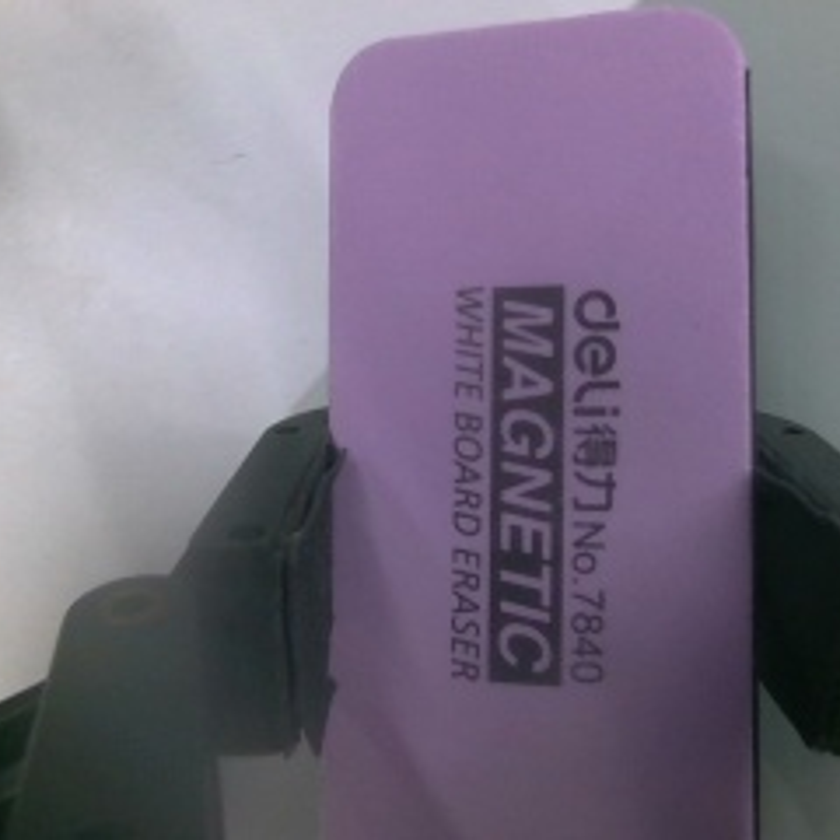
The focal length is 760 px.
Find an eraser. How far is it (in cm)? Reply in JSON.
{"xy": [540, 330], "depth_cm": 7.9}
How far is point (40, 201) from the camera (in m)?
0.202
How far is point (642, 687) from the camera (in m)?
0.074
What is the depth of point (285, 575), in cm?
6.6
